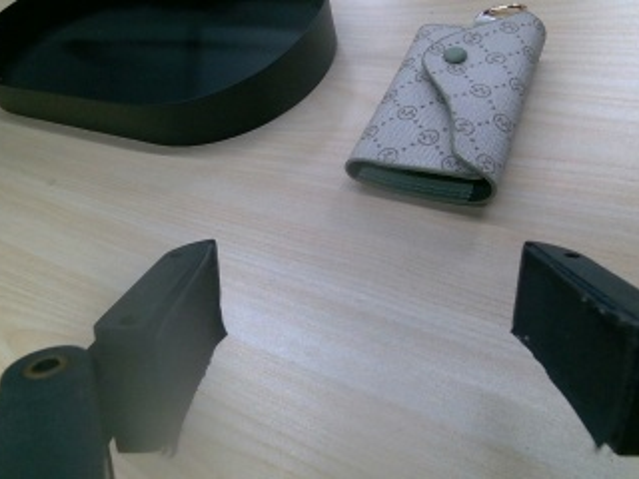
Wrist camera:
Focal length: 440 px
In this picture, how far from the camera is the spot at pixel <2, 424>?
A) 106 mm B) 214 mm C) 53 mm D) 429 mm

C

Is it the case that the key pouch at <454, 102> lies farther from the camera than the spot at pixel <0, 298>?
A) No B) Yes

A

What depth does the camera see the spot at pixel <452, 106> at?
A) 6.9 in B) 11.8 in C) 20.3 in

A

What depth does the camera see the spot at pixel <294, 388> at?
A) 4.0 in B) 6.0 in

B

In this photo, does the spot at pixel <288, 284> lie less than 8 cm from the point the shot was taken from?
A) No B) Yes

A

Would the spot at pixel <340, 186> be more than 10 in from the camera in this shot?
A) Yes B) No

B

